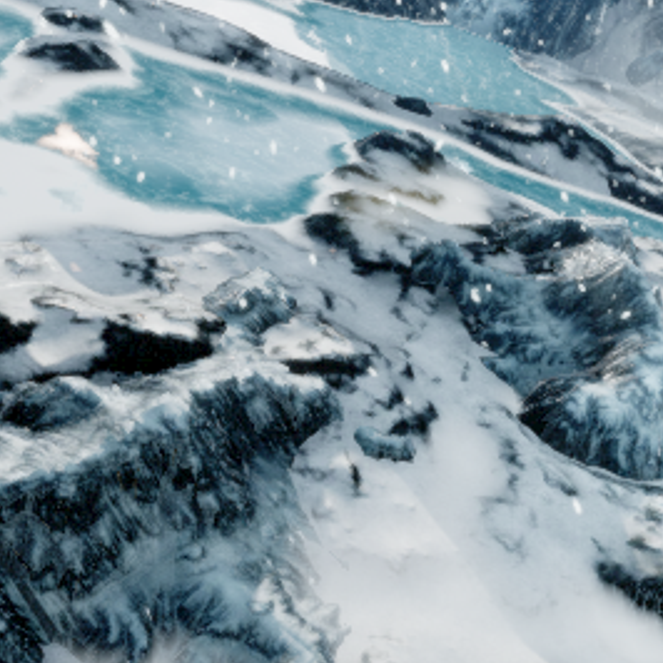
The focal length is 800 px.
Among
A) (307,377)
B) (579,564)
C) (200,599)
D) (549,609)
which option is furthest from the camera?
(307,377)

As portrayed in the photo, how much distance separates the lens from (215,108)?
12423 millimetres

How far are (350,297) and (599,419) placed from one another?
102 inches

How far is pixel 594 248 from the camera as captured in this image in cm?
852

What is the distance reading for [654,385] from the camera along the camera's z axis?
6.82 meters

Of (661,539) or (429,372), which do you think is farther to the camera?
(429,372)

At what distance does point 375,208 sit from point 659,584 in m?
5.76

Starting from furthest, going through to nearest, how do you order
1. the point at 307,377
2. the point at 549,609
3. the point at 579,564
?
the point at 307,377 → the point at 579,564 → the point at 549,609

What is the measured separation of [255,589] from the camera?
4234 millimetres

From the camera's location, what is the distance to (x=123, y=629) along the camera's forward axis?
3841 mm

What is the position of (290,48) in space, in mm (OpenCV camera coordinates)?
(-847, -6423, 18482)

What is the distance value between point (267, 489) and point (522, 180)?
11.4 metres

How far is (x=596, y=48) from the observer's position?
35.0m

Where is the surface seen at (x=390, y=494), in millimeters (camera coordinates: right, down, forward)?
(419, 1113, 5379)

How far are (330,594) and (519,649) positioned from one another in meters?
1.19

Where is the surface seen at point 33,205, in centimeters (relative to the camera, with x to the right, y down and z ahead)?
(-266, -113, 755)

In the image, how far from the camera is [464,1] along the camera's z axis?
3351 centimetres

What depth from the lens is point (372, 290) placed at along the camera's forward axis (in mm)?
7935

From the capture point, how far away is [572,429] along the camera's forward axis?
21.5 ft

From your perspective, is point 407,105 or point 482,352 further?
point 407,105

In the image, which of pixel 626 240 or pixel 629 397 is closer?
pixel 629 397

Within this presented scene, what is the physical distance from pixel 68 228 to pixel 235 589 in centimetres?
412

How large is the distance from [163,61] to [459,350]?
8.23 metres
